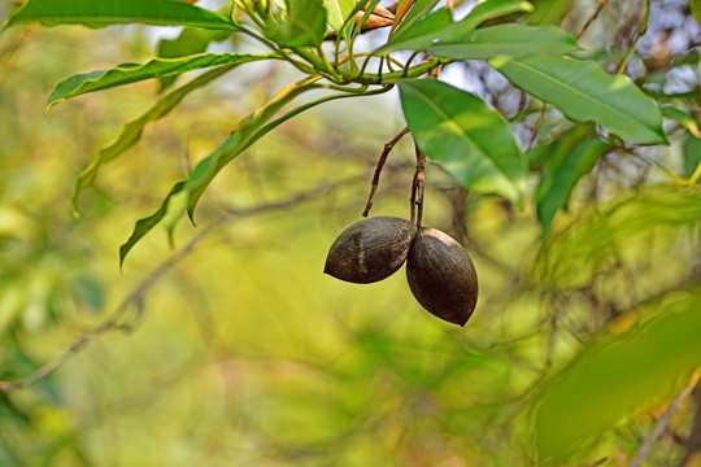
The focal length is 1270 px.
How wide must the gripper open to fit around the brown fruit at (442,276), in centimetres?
3.4 cm.
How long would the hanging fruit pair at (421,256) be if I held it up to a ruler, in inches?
3.1 in.
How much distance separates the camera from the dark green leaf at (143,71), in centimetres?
66.6 cm.
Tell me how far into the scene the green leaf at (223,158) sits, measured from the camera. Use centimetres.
63.3 cm.
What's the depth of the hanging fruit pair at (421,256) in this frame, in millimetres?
661 mm.
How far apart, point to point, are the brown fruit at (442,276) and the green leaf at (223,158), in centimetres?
12.6 cm.
